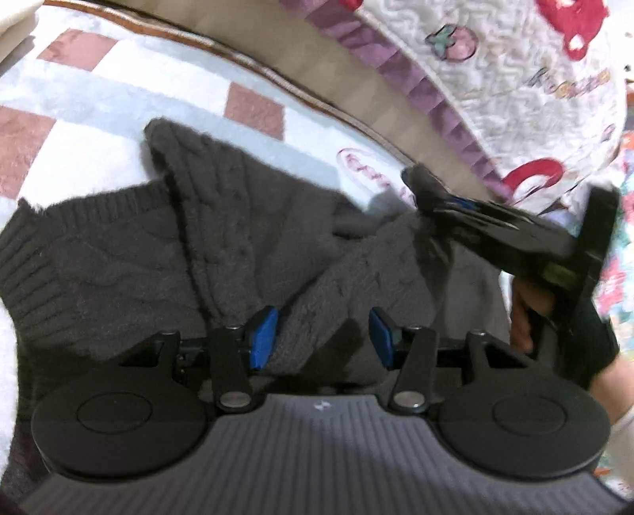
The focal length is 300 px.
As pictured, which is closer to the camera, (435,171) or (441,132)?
(441,132)

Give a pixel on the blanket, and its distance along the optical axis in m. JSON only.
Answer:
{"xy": [99, 99], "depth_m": 0.161}

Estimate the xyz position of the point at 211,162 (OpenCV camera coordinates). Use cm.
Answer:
(-7.1, -5.5, 17.8)

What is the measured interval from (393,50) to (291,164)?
0.22 m

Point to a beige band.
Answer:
[277,60]

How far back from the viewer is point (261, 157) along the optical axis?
256 mm

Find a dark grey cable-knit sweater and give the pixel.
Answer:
(119, 258)

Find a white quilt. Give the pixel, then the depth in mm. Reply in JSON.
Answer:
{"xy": [515, 79], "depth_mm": 342}

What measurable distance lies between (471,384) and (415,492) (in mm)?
35

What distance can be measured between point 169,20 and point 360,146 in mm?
317

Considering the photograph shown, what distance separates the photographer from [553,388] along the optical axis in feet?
0.17

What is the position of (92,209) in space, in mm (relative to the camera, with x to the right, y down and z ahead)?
(-122, -20, 124)

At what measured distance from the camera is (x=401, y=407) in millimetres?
58

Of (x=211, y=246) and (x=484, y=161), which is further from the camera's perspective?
(x=484, y=161)

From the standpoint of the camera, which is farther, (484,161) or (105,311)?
(484,161)

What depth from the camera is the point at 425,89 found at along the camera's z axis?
1.222ft

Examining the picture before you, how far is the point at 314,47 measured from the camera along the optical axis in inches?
12.42

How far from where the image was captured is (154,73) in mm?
208

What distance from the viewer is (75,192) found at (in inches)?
5.19

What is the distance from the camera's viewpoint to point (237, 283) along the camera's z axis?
0.17 meters

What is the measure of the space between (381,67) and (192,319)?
1.227 feet
